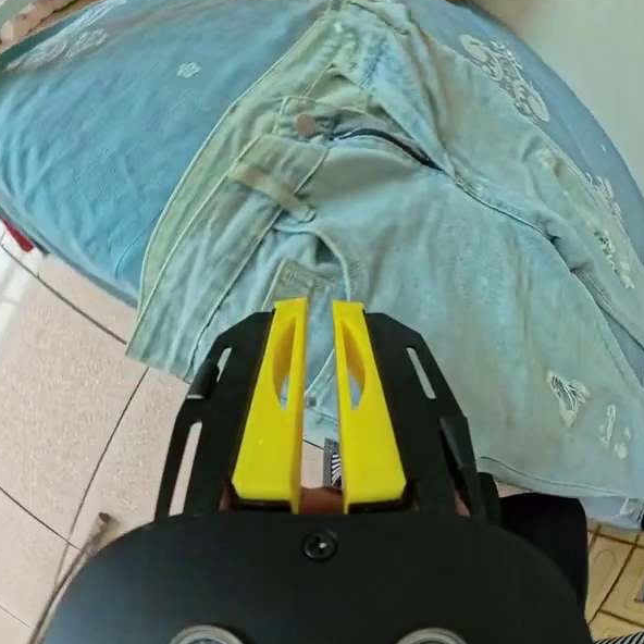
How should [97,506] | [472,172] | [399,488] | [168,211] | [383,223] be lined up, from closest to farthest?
1. [399,488]
2. [168,211]
3. [383,223]
4. [472,172]
5. [97,506]

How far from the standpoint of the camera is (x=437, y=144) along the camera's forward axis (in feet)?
0.77

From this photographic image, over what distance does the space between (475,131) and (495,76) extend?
21.5 cm

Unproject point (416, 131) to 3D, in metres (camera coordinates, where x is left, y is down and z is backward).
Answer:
(-0.082, -0.165, -0.227)

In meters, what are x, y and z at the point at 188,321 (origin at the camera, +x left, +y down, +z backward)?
(0.083, 0.000, -0.179)

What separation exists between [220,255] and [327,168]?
99 mm

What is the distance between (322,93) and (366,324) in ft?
0.72

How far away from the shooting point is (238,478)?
6.3cm

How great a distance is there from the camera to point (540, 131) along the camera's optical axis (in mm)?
332

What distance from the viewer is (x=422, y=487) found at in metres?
0.06

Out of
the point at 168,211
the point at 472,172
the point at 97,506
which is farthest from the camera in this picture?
the point at 97,506

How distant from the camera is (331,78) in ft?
0.72

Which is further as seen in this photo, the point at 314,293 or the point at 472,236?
the point at 472,236

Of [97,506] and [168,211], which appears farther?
[97,506]

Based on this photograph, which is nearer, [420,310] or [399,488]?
[399,488]

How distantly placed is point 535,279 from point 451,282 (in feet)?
0.38

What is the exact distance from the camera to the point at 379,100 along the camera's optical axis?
220mm

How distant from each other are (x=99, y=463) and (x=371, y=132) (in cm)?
72.3

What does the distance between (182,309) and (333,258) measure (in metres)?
0.10

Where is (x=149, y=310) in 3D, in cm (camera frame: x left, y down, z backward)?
(10.9, -0.7, -17.5)

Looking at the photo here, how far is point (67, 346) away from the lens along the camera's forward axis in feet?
1.64

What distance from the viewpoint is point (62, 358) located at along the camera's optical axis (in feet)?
1.62

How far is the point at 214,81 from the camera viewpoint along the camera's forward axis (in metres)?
0.20
